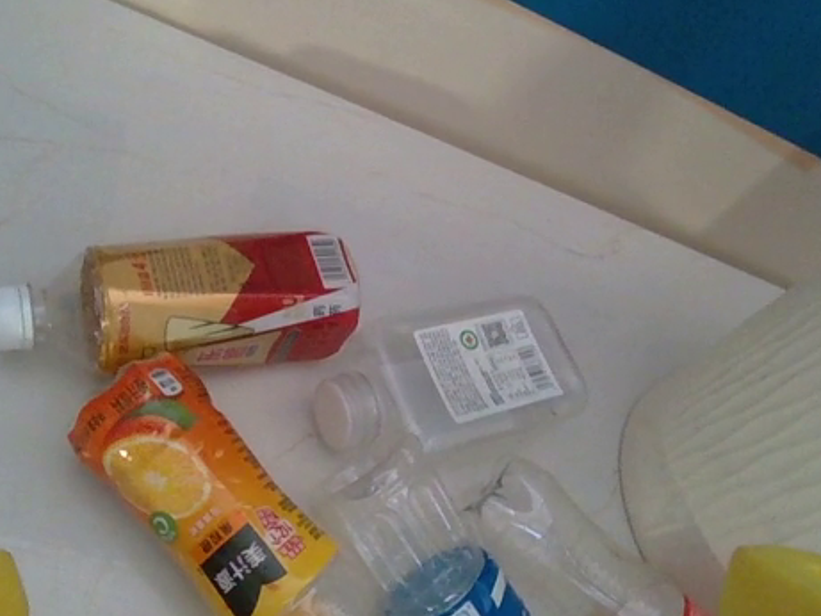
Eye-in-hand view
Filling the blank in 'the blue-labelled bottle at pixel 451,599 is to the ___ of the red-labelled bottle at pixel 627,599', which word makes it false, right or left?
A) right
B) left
A

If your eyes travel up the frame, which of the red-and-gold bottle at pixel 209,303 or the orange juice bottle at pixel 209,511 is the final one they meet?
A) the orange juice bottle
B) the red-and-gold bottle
B

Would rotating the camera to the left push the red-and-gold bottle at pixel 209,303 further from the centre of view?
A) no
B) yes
A

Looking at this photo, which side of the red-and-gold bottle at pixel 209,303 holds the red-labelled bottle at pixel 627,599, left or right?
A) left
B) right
B

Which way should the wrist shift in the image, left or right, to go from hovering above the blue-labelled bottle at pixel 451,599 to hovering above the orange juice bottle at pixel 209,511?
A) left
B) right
A

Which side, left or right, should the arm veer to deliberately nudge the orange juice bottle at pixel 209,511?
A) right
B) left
B

